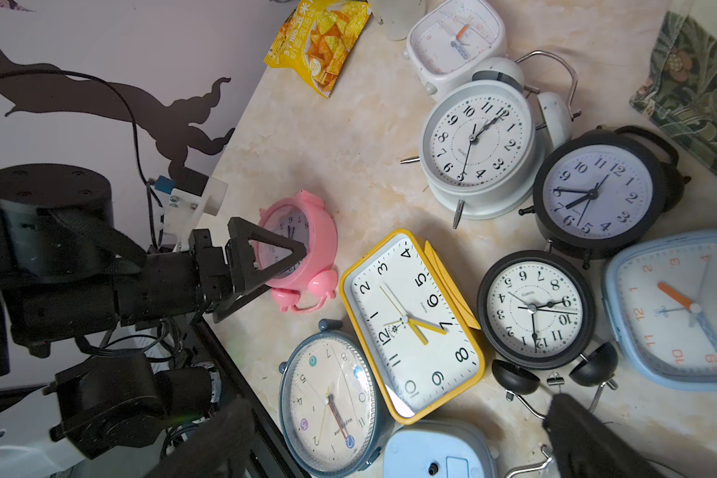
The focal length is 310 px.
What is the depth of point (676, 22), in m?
0.193
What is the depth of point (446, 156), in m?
0.294
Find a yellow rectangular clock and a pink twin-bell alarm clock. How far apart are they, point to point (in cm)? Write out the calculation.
Yellow rectangular clock: at (412, 318), depth: about 29.0 cm
Pink twin-bell alarm clock: at (297, 218), depth: about 37.5 cm
Difference across the image: about 16.7 cm
Depth difference = 37.5 - 29.0 = 8.5 cm
Total distance = sqrt(difference across the image^2 + depth difference^2) = sqrt(16.7^2 + 8.5^2) = 18.7 cm
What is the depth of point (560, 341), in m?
0.222
